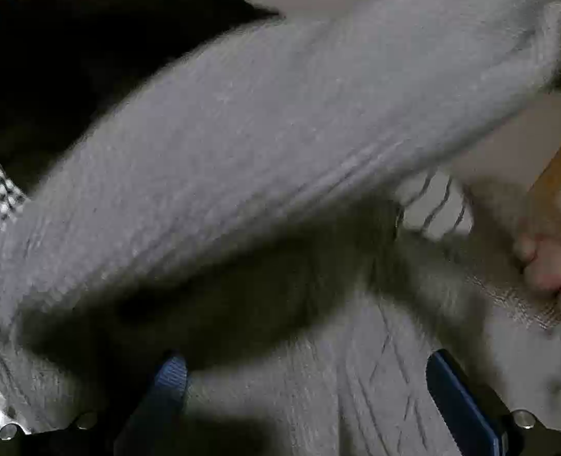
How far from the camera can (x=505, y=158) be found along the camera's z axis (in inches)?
42.97

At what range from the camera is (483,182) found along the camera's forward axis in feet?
3.816

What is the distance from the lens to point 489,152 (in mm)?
1090

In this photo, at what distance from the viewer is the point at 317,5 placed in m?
0.868

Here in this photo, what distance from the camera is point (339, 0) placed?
2.793 feet

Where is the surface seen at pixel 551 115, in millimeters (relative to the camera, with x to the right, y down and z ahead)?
(1158, -542, 945)

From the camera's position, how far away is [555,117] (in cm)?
94.4

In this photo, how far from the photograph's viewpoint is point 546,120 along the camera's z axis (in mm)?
961

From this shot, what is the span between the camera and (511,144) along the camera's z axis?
105.5cm

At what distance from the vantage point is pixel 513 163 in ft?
3.603
